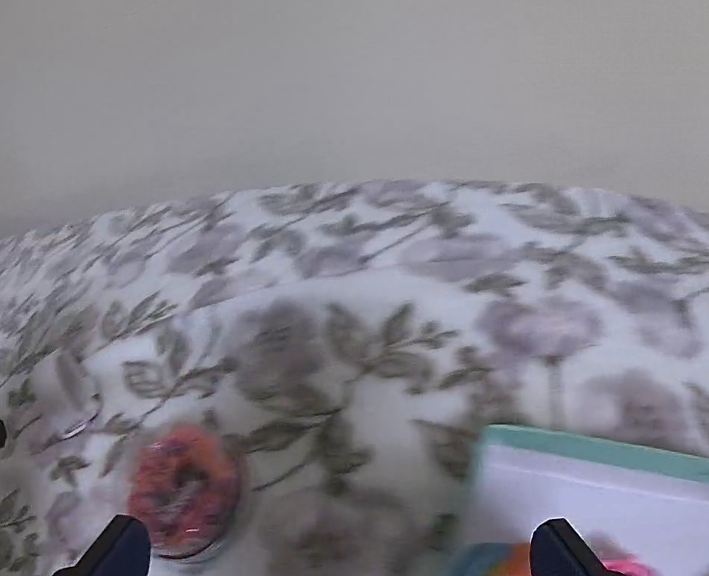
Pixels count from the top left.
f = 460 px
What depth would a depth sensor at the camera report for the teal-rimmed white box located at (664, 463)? Depth: 5.9 inches.
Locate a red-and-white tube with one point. I can't spot any red-and-white tube.
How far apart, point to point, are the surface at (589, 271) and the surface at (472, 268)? Looks like 3.0 inches.
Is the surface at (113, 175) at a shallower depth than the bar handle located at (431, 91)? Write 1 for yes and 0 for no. I'd need a view that shows the bar handle, and this one doesn't.
